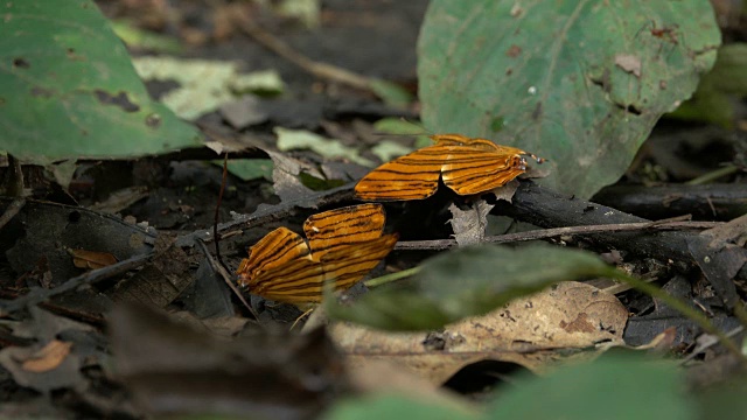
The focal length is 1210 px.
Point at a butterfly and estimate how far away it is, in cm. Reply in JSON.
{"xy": [448, 167], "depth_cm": 18.1}
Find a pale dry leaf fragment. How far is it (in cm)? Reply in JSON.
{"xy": [498, 335], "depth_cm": 15.7}
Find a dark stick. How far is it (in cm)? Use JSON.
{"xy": [563, 231], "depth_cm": 17.1}
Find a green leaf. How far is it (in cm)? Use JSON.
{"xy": [468, 286], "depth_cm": 13.0}
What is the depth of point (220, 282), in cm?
16.6
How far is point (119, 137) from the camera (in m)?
0.156
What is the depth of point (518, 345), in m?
0.155
